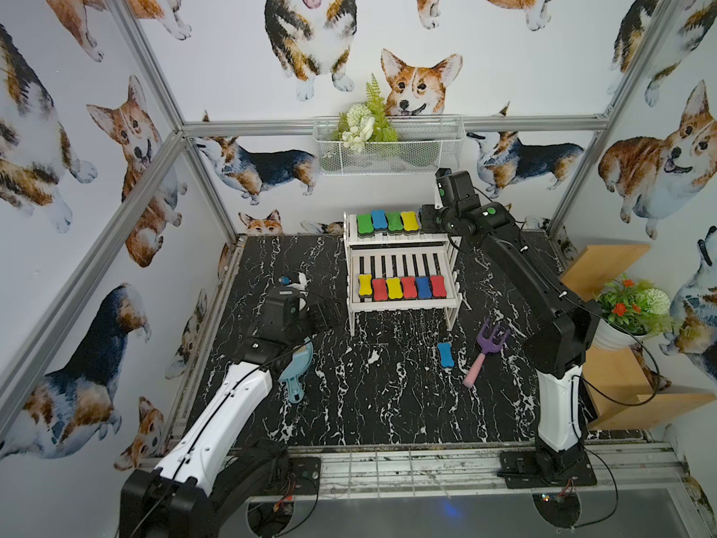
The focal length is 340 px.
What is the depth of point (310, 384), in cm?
88.8
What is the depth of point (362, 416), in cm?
83.6
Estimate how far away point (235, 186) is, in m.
1.11
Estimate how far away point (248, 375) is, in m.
0.53
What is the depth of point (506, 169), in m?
1.09
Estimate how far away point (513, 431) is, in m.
0.81
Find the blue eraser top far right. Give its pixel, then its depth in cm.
(446, 360), 91.8 cm
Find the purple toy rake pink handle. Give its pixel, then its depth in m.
(493, 343), 0.959 m
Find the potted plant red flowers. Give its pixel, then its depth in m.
(639, 309), 0.767 m
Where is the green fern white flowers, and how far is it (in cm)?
(360, 122), 81.4 cm
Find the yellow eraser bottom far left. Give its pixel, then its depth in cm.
(365, 280), 93.2 cm
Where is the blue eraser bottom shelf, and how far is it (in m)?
(424, 291), 0.896 m
